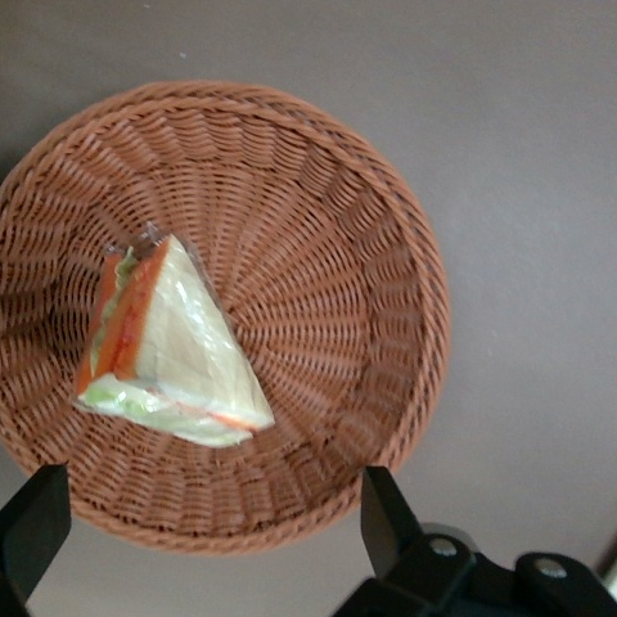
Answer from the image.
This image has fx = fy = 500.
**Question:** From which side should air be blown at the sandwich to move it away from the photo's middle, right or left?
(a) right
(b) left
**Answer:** a

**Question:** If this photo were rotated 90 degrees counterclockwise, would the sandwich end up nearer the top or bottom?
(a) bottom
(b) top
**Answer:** a

